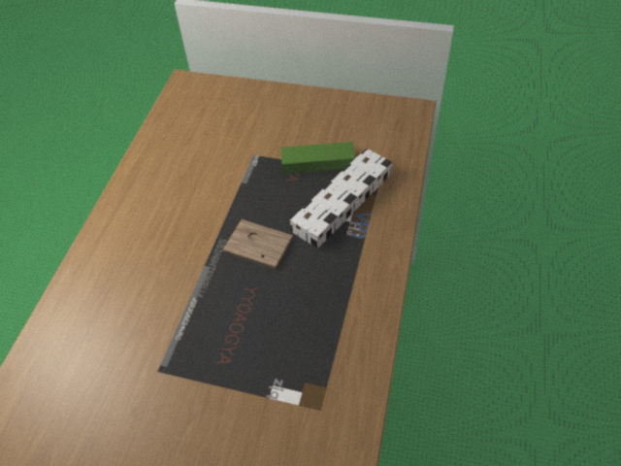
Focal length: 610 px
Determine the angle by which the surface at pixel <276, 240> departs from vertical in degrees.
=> ~90°
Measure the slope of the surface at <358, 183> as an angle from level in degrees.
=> ~0°
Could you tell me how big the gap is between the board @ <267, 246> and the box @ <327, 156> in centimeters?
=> ~12.9 cm
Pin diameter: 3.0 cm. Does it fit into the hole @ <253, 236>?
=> no
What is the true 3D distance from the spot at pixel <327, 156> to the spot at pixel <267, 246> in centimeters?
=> ~21.2 cm
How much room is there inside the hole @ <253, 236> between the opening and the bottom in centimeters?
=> ~0.5 cm
